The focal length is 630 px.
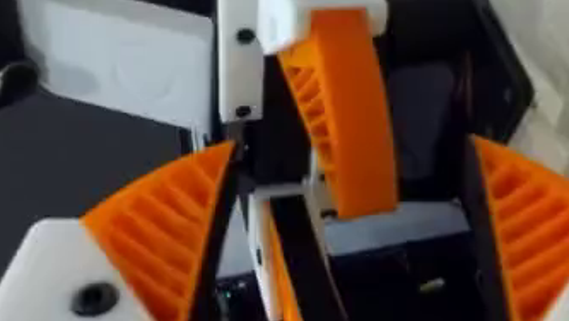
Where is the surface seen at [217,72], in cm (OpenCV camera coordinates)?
(-3.0, -4.1, 28.9)

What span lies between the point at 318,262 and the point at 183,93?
0.103 metres

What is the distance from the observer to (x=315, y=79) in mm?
206

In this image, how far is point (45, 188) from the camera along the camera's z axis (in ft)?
8.053

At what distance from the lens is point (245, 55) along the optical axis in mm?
267

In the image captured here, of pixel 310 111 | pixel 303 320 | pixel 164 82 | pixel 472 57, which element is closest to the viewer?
pixel 310 111

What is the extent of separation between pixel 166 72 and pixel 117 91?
3.0 cm

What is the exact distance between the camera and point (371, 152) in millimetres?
196

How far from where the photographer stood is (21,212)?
2400 millimetres

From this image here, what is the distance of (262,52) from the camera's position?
268mm

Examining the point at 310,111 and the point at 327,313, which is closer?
the point at 310,111

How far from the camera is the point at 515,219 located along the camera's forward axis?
0.168 metres

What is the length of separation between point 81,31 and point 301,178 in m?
0.129

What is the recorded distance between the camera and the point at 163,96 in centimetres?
30.7

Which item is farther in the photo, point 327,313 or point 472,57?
point 472,57

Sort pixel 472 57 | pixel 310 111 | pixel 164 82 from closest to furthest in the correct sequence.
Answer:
pixel 310 111 < pixel 164 82 < pixel 472 57

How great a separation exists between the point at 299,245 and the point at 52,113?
99.35 inches

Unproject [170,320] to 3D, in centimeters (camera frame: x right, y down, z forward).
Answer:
(-2.5, 3.6, 14.5)

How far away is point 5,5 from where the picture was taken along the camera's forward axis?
294 millimetres

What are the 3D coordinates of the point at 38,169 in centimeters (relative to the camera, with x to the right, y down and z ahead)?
(-94.5, 3.3, 249.6)

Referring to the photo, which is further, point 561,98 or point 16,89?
point 561,98

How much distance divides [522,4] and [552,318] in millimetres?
292

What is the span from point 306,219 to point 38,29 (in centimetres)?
15.7
